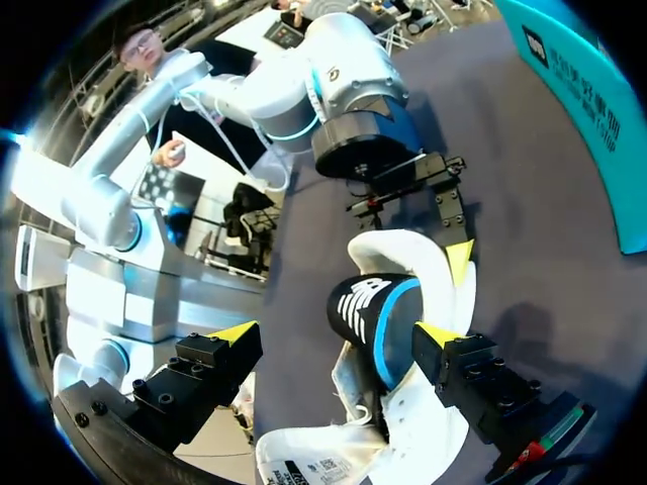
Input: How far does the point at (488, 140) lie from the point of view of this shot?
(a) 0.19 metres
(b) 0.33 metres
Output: (a)
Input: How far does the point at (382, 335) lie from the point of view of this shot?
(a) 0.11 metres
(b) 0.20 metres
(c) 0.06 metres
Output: (a)
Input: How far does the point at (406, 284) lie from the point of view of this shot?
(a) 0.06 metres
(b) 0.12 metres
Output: (b)
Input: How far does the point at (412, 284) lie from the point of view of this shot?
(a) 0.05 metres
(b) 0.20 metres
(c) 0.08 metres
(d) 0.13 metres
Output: (d)
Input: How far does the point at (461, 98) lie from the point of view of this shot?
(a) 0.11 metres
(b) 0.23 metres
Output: (b)
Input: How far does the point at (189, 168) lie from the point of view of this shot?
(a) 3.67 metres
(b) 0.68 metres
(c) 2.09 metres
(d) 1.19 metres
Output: (c)
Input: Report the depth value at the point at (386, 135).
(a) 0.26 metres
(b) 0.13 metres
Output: (b)
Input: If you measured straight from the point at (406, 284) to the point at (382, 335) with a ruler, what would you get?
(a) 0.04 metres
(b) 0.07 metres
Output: (a)
